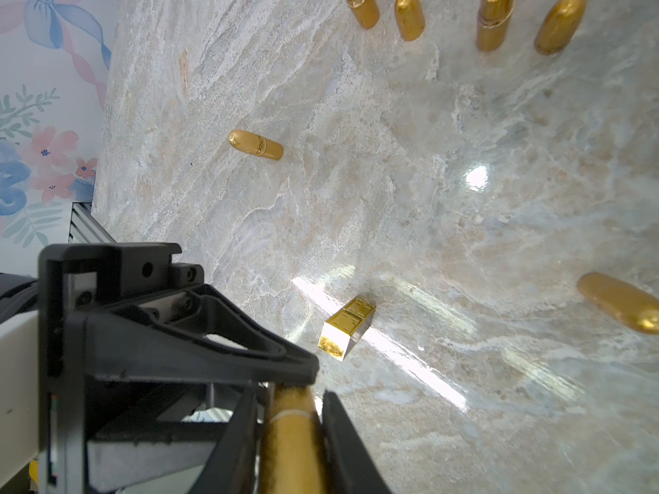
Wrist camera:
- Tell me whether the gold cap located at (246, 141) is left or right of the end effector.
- Hmm, left.
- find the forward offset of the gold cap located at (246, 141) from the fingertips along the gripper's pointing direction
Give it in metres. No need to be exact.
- Approx. 0.21 metres.
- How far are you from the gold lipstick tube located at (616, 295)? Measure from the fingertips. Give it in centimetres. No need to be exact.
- That's about 19 centimetres.
